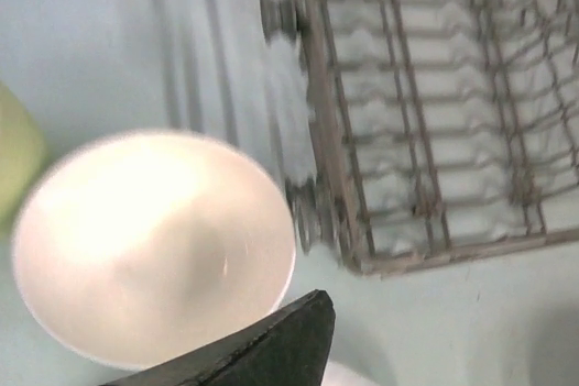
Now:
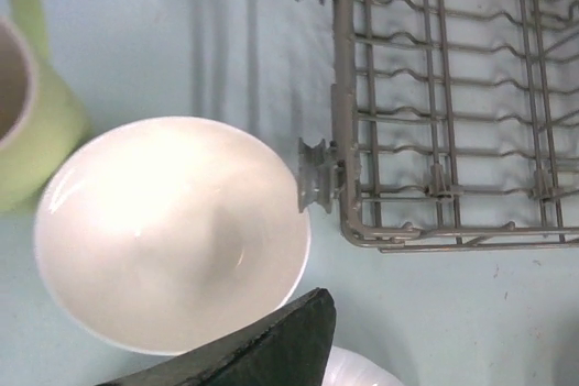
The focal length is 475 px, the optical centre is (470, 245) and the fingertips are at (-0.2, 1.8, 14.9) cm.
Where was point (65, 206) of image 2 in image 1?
[43, 223]
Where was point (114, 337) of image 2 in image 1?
[97, 352]
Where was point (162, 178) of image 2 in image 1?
[141, 193]
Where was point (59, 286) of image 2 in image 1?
[39, 303]
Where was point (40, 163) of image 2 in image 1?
[4, 181]
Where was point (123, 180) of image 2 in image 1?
[102, 197]
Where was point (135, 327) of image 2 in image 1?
[119, 341]
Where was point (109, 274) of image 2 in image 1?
[90, 290]
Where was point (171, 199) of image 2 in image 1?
[150, 213]
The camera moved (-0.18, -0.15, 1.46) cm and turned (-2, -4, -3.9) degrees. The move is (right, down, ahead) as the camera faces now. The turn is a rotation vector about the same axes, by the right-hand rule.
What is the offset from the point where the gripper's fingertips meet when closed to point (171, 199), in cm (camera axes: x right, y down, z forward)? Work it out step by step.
Same point in image 1: (150, 213)
Lens distortion: too large to triangulate
Estimated depth ~ 26.8 cm
Right of the camera ~ -17.1 cm
Down from the camera ~ -2.6 cm
Offset = (right, down, depth) - fingertips = (-17.1, -2.6, 26.8) - (-0.2, 1.8, 14.9) = (-16.9, -4.4, 11.9) cm
If I closed now, would that point be between the fingertips? no
